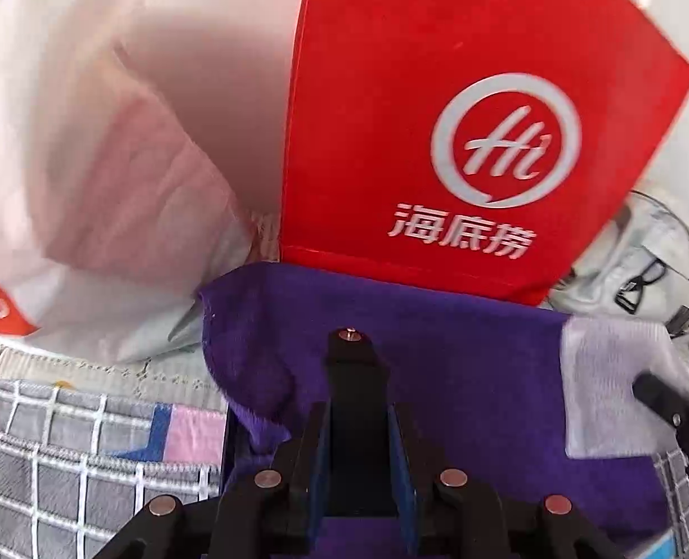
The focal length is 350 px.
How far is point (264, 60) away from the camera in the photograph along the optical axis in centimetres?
21.5

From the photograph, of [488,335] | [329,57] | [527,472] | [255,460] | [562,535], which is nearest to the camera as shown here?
[562,535]

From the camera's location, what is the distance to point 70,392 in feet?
0.57

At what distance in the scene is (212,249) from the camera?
0.19m

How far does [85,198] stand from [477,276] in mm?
239

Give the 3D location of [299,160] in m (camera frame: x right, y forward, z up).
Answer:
(-0.024, 0.177, 0.064)

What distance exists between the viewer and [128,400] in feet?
0.60

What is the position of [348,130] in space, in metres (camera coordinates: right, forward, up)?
(0.002, 0.161, 0.075)

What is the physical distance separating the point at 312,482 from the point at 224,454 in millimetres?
105

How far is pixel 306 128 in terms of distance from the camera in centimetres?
16.1

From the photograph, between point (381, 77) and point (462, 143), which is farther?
point (462, 143)

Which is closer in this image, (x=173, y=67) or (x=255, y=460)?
(x=255, y=460)

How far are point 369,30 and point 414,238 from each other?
12.9cm

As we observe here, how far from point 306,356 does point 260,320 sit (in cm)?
4.1

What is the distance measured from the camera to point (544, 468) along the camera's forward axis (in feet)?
0.65

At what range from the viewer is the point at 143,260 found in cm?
14.3

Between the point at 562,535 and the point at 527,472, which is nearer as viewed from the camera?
the point at 562,535

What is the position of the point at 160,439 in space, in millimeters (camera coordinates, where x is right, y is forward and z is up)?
(-115, 174, -94)

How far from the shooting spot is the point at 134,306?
156 millimetres

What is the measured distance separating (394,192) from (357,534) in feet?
0.64

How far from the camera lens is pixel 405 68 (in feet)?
0.44

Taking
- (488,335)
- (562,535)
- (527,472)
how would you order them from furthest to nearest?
(488,335)
(527,472)
(562,535)

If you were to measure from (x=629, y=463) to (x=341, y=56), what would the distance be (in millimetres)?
360
